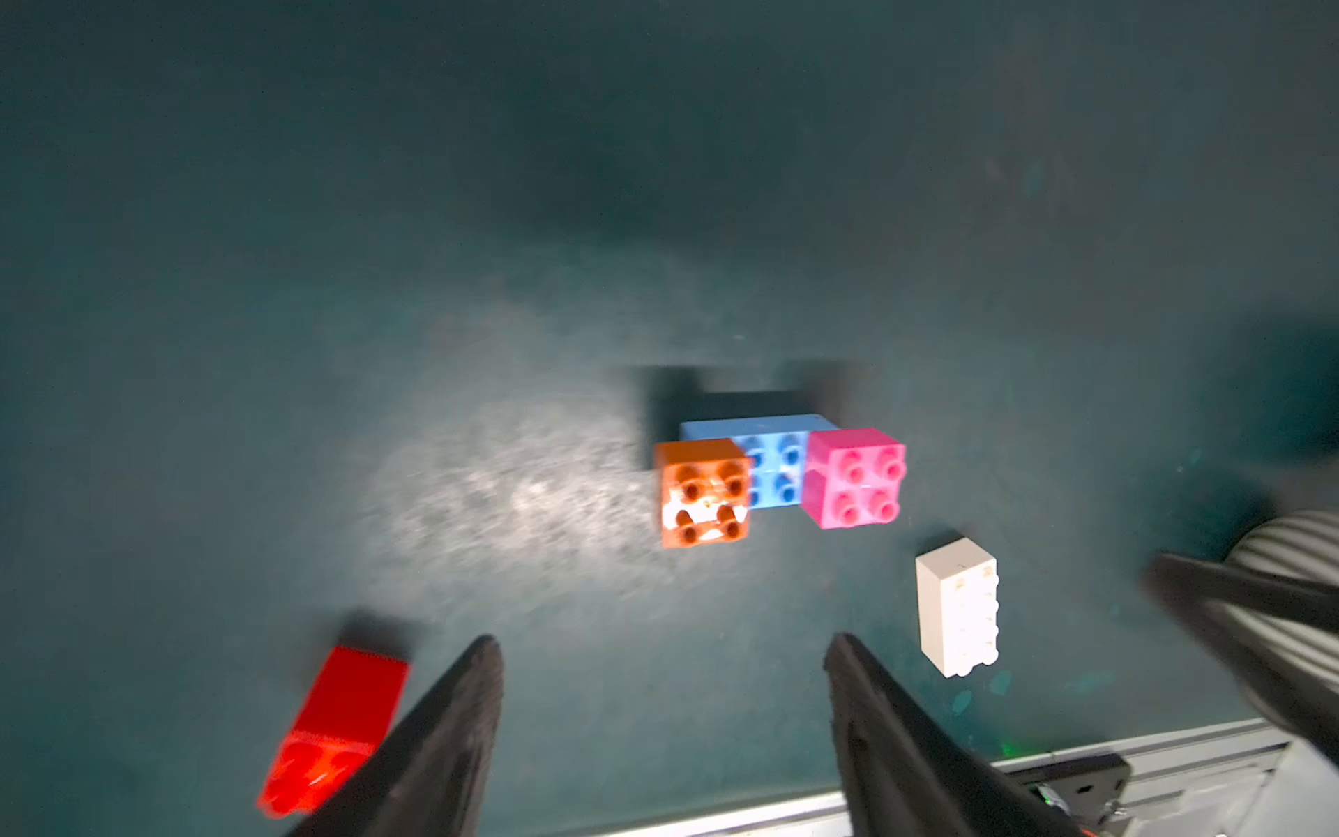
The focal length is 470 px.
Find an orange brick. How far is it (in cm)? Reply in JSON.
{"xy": [704, 469], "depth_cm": 16.5}
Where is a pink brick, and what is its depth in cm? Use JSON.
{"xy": [858, 460], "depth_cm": 17.3}
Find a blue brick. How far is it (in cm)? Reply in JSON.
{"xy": [774, 440], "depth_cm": 18.5}
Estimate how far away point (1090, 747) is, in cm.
32.8
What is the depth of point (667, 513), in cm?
16.9
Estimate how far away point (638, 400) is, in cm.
19.0
